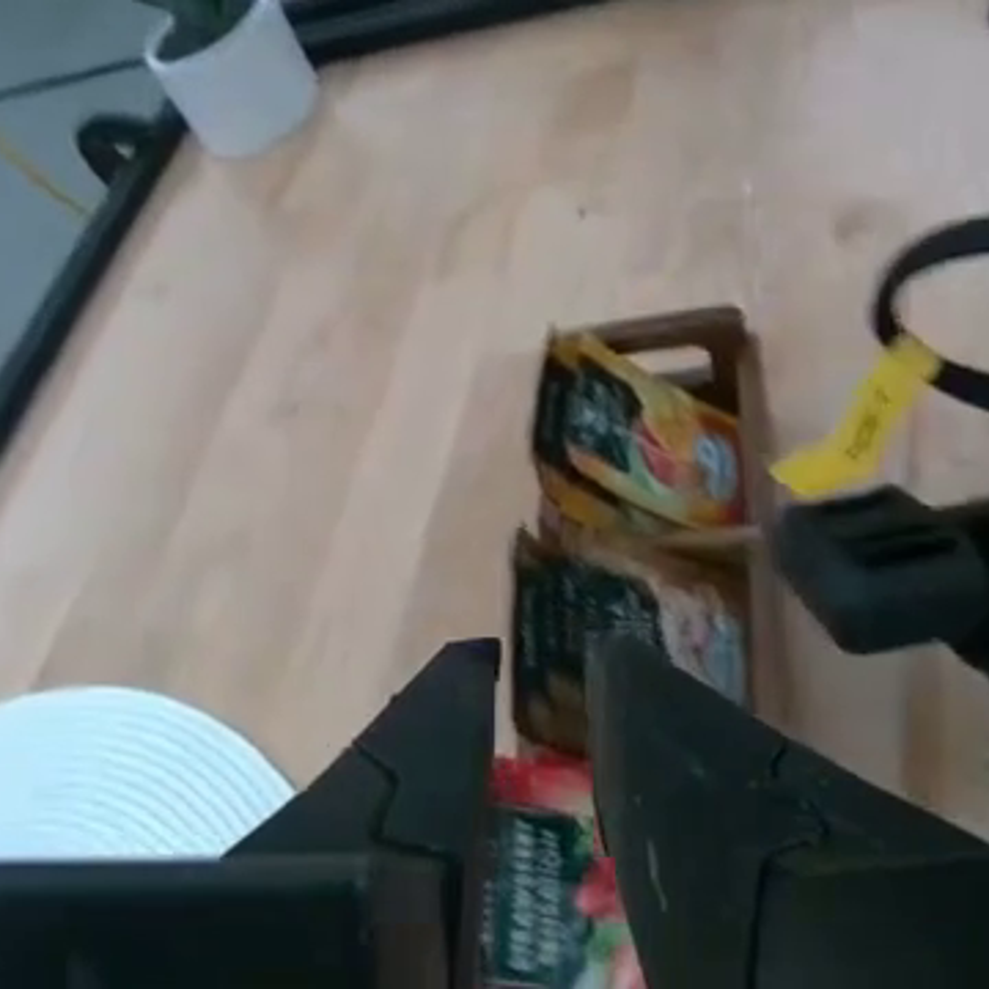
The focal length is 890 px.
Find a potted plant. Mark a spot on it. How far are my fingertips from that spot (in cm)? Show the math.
Where the fingertips would meet: pixel (529, 659), depth ≈ 11.0 cm
Potted plant: pixel (229, 64), depth ≈ 56.4 cm
Forward = object depth - fingertip depth = 56.4 - 11.0 = 45.4 cm
Right of the fingertips ≈ -14.9 cm
Down from the fingertips ≈ -29.9 cm
Straight-line distance = √(forward² + right² + down²) = √(45.4² + (-14.9)² + (-29.9)²) = 56.4 cm
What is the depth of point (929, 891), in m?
0.04
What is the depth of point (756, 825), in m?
0.06
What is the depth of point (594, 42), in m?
0.54
